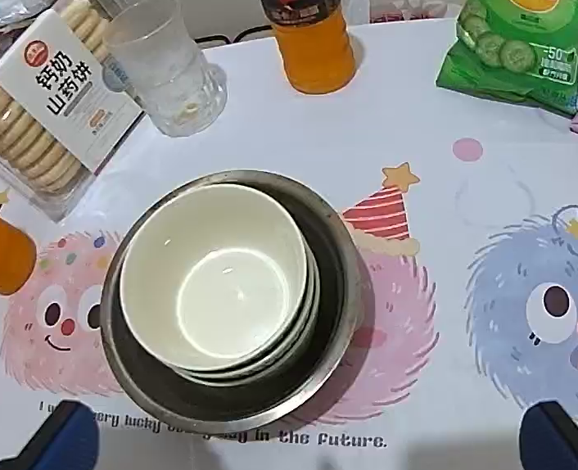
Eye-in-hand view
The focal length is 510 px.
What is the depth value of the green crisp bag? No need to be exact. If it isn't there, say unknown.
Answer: 33 centimetres.
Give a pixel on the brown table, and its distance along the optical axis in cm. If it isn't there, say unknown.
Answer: unknown
